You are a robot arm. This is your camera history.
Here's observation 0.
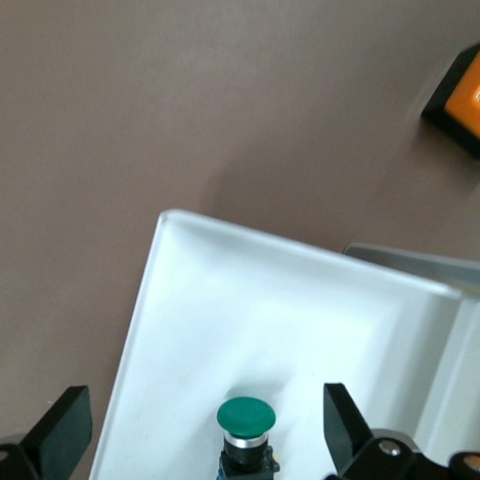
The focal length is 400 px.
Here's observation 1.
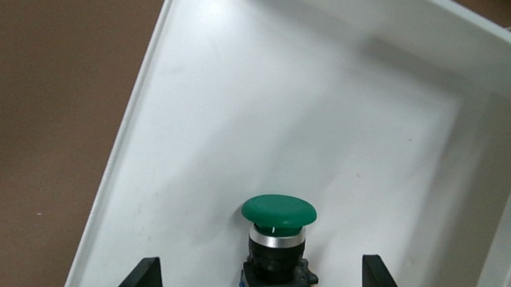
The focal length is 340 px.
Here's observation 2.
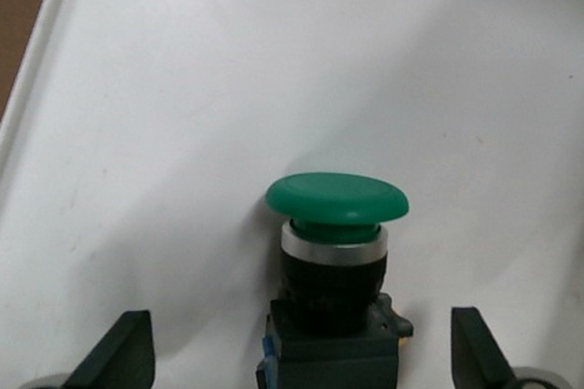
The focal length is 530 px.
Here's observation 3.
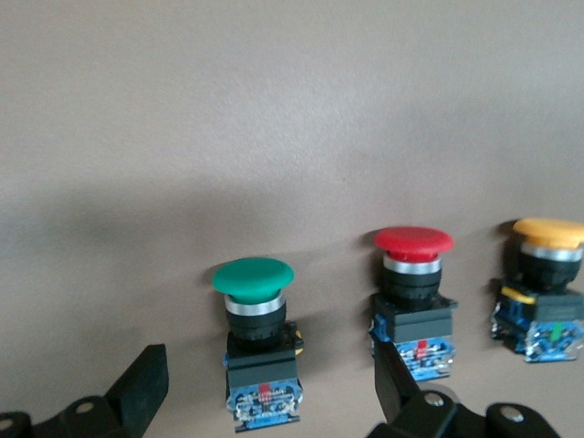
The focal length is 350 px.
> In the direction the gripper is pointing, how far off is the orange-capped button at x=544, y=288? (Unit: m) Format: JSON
{"value_m": 0.030}
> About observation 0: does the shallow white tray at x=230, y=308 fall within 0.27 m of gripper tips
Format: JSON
{"value": true}
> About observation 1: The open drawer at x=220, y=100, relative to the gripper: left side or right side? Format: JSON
{"value": "left"}
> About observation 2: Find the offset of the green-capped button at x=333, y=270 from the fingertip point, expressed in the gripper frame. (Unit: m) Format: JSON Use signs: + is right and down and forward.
{"right_m": 0.010, "down_m": -0.026, "forward_m": -0.026}
